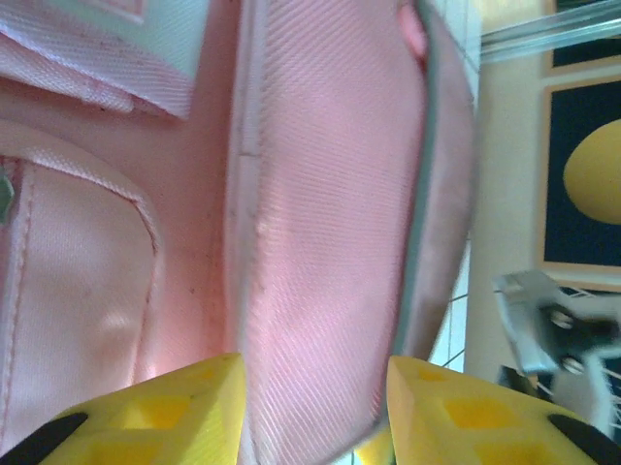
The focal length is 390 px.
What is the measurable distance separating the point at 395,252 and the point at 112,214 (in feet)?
0.391

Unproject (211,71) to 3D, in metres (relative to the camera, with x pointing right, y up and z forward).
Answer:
(-0.031, 0.053, 0.123)

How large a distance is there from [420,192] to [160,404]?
0.146 metres

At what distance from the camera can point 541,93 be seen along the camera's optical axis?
69.2 cm

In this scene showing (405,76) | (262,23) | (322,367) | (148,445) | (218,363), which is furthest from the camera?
(405,76)

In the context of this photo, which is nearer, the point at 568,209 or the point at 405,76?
the point at 405,76

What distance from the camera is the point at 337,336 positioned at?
14.7cm

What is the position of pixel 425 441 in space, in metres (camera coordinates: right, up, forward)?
(0.021, -0.036, 0.067)

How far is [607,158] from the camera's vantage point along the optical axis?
2.083 feet

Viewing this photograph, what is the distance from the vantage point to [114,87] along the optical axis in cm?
9.6

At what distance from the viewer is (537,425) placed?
2.48 inches

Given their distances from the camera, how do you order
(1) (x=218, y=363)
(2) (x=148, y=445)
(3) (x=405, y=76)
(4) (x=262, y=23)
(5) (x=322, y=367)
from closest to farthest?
(2) (x=148, y=445) → (1) (x=218, y=363) → (4) (x=262, y=23) → (5) (x=322, y=367) → (3) (x=405, y=76)

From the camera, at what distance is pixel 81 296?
0.307 ft

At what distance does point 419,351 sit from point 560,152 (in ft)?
2.129

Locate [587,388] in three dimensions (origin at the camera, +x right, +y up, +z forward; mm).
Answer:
(113, -63, 154)

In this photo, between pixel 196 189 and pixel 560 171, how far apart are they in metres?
0.735

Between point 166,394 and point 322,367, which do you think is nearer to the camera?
point 166,394

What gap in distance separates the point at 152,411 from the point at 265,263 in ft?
0.173

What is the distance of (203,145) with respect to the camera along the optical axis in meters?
0.124

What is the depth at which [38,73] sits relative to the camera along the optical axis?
0.277ft

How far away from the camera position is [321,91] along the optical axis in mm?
131

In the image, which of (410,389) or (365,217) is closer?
(410,389)

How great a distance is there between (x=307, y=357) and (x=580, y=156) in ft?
2.376
